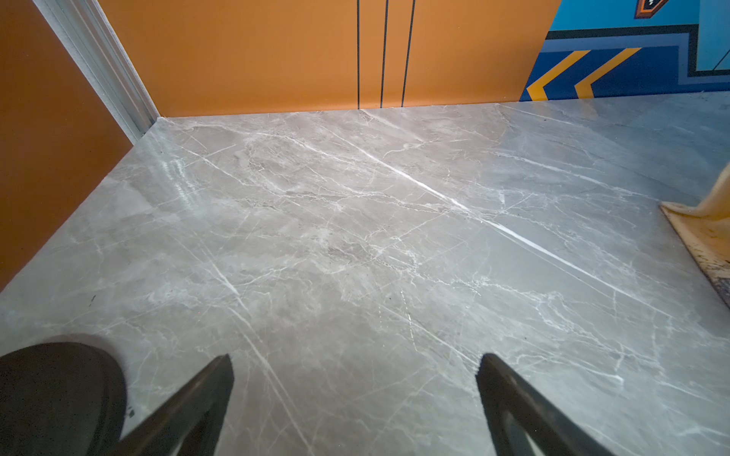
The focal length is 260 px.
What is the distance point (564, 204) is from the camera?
251 mm

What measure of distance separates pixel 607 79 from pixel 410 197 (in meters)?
0.44

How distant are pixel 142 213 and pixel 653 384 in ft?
1.35

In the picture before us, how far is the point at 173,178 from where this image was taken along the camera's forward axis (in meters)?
0.29

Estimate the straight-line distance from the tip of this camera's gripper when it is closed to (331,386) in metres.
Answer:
0.07

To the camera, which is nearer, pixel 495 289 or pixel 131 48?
pixel 495 289

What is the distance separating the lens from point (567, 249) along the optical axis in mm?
216

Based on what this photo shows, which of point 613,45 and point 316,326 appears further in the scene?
point 613,45

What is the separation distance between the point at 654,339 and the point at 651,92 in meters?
0.51

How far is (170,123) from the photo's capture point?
372mm

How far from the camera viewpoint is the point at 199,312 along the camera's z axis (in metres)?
0.18

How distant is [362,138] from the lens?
338 mm

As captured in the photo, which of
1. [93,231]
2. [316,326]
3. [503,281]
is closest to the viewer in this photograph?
[316,326]

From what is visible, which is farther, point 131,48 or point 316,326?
point 131,48

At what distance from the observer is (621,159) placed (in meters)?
0.30

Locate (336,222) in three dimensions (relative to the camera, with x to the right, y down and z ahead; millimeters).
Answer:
(-20, -1, 241)

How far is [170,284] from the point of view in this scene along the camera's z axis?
20.1 centimetres

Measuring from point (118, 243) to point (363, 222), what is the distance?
220mm

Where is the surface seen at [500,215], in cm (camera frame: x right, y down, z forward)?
(13.7, -0.7, 24.4)

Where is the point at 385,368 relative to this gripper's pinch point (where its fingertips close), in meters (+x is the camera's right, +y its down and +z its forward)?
(0.018, 0.034, 0.065)

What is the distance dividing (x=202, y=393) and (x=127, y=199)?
11.09 inches

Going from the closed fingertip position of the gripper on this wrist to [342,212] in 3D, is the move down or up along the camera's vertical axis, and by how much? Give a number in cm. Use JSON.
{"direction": "up", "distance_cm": 6.0}

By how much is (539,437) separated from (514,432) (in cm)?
1.7

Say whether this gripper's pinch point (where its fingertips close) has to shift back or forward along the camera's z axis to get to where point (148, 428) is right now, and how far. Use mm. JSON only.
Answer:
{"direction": "back", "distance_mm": 35}

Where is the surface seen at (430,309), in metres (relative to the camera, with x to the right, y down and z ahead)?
(0.053, 0.058, 0.184)

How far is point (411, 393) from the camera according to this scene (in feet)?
0.49

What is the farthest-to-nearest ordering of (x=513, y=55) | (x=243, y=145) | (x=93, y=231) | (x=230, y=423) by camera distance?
(x=513, y=55), (x=243, y=145), (x=93, y=231), (x=230, y=423)
